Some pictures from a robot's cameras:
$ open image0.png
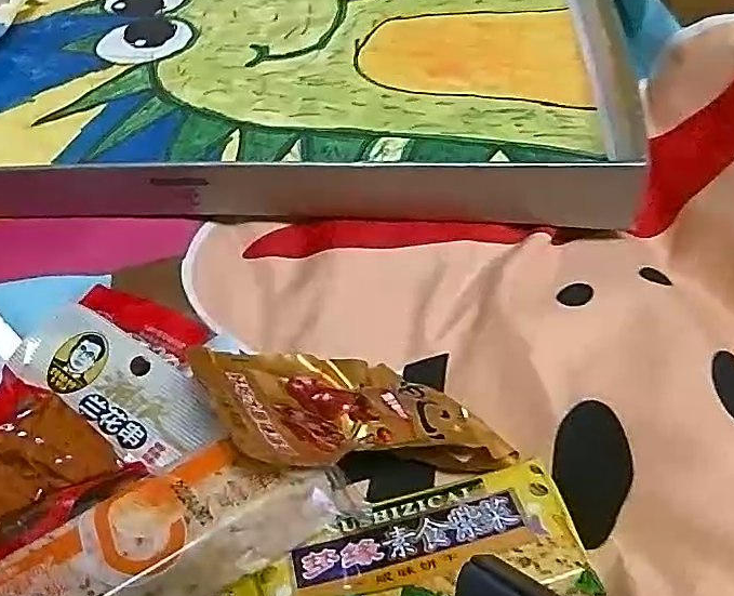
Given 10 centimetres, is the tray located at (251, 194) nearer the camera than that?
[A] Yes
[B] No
[B]
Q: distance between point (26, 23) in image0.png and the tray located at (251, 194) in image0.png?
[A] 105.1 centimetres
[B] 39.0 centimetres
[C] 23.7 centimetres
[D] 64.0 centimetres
[C]
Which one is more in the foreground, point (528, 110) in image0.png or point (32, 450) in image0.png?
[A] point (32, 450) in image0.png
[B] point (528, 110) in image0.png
[A]
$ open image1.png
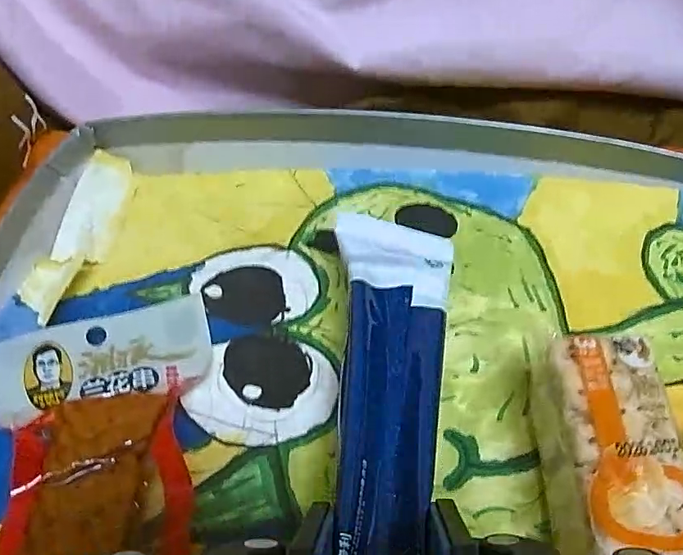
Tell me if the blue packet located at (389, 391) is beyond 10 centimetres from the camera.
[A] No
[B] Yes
[B]
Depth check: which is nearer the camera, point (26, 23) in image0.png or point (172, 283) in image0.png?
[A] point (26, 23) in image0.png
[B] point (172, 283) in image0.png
[B]
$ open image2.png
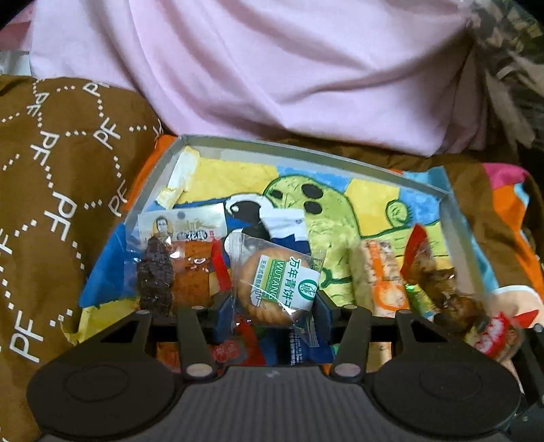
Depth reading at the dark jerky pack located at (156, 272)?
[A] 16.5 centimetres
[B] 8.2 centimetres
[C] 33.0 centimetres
[A]
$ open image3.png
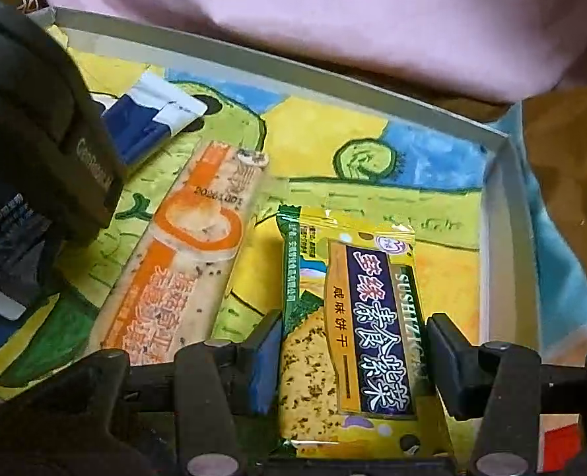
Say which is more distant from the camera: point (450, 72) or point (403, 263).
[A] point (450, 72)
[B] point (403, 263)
[A]
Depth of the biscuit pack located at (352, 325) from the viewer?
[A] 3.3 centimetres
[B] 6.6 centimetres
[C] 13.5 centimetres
[C]
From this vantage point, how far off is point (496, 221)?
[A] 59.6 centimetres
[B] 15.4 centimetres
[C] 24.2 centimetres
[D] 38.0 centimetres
[C]
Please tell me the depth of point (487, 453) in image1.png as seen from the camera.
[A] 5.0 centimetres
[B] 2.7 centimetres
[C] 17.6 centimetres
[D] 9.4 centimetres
[C]
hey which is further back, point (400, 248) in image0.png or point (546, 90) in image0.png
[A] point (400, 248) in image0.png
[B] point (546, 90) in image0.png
[B]
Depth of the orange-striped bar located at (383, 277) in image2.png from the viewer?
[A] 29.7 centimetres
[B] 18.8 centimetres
[B]
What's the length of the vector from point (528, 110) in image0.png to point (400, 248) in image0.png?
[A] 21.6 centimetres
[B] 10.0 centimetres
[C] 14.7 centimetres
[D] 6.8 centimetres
[B]
